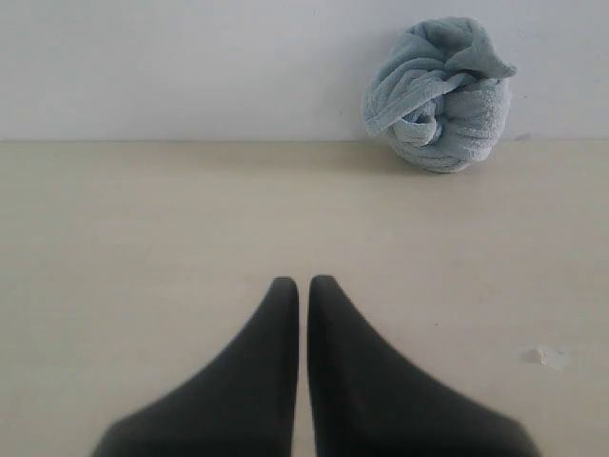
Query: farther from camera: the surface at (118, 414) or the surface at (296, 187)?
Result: It's the surface at (296, 187).
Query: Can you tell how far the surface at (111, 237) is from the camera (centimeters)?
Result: The camera is 48.3 cm from the surface at (111, 237).
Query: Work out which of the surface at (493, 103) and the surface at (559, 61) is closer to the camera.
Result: The surface at (493, 103) is closest.
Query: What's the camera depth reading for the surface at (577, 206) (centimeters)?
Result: The surface at (577, 206) sits about 54.9 cm away.
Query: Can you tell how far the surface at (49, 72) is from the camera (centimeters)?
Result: 62.6 cm from the camera.
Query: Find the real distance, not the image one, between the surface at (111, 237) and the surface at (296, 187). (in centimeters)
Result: I get 22.0 cm.
